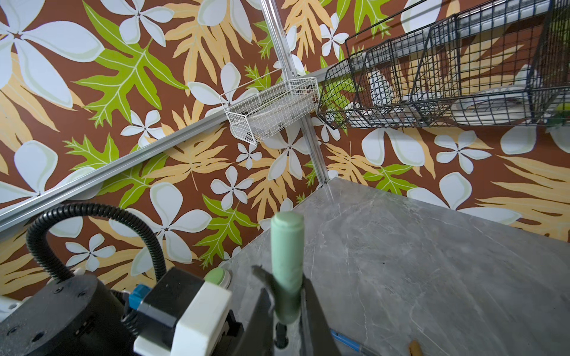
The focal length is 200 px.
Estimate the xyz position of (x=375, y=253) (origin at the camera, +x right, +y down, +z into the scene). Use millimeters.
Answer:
(222, 176, 493)

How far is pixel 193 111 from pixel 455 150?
0.69 meters

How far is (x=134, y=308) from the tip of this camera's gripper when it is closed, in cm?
10.0

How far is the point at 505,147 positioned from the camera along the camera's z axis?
37.4 centimetres

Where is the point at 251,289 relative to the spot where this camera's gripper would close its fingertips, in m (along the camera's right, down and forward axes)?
(-0.088, 0.236, 0.453)

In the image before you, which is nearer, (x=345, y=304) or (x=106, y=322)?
(x=106, y=322)

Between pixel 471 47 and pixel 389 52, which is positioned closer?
pixel 471 47

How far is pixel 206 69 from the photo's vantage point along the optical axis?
602 millimetres

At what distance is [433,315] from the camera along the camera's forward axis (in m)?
0.35

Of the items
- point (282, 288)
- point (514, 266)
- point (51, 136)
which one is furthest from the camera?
point (51, 136)

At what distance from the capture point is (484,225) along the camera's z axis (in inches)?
17.47

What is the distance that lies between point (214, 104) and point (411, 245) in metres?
0.66

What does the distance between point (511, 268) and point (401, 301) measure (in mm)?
201

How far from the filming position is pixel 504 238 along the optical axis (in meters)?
0.41

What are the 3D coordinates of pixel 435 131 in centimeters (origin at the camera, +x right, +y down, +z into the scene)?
(34.4, -9.8, 45.7)

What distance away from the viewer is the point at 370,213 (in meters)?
0.61

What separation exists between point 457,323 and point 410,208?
0.28 meters

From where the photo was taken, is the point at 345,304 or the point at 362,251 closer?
the point at 345,304

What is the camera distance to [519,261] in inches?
14.38

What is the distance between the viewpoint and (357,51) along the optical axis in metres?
0.47

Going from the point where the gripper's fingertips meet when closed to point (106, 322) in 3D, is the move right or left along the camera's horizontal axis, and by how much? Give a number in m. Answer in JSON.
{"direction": "left", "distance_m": 0.132}

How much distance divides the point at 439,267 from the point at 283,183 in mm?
545

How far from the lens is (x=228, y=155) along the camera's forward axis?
0.68 metres

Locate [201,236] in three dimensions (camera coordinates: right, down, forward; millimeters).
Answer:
(-282, 189, 681)

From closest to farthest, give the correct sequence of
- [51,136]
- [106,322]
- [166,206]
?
1. [106,322]
2. [51,136]
3. [166,206]

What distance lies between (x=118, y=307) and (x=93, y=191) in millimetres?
503

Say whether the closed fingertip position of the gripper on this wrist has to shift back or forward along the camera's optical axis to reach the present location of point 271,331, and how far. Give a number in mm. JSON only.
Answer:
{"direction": "back", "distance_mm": 28}
